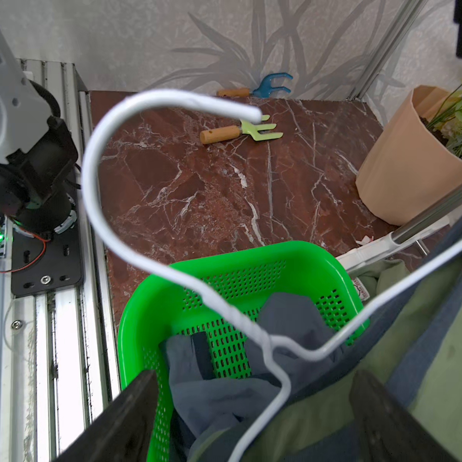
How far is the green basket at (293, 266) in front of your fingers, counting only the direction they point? About 23.2 cm.
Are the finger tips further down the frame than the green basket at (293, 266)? Yes.
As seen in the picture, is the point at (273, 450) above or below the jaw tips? Below.
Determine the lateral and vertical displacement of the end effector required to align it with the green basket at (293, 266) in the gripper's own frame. 5.2 cm to the right; 10.6 cm down.
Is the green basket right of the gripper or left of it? Right.
